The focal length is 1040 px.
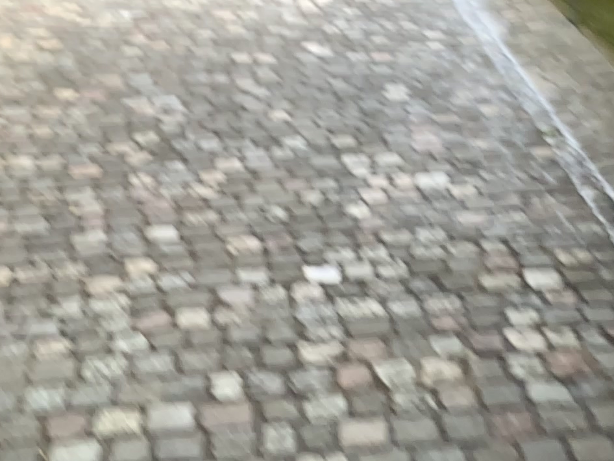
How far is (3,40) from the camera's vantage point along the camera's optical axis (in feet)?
16.6

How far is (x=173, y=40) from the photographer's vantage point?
5040 millimetres

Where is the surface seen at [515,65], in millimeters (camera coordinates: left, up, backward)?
(-939, 748, -4616)

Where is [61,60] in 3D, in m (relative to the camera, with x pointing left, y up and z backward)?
(1.09, 0.76, -4.75)

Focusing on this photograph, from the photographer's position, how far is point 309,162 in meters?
3.59

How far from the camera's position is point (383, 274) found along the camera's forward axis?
112 inches

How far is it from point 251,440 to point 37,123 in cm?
215

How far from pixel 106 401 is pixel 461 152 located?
1.75 meters

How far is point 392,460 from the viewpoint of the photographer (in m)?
2.14

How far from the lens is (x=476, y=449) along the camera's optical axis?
2.16 metres

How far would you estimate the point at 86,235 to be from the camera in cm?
311

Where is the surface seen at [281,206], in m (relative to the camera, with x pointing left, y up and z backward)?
(0.08, 0.08, -3.26)

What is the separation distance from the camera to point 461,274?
2.84m

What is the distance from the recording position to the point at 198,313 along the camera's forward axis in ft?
8.80
